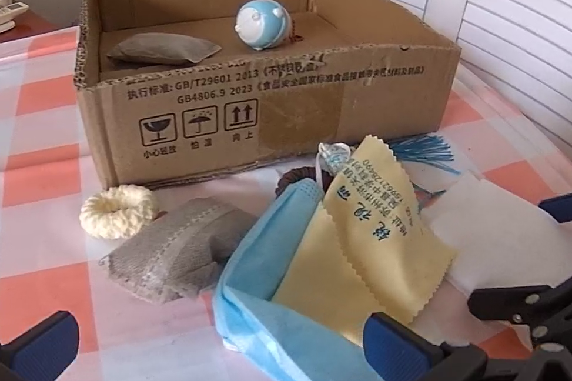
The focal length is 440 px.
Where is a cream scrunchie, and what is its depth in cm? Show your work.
Location: (119, 210)
Opposite edges: (80, 224), (156, 203)
Size in the image = sqrt((156 - 80)^2 + (224 - 203)^2) = 79 px
Actual size ≈ 4.4 cm
Depth = focal length * actual size / size in the image = 440 * 4.4 / 79 = 24.5 cm
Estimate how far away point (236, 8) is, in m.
0.441
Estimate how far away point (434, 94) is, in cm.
27.6
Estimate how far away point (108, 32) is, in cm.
41.8
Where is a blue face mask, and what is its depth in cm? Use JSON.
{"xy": [274, 329], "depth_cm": 15.0}
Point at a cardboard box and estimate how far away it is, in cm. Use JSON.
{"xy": [286, 135], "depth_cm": 26.9}
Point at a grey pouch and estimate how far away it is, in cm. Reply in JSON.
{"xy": [162, 51], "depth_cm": 33.6}
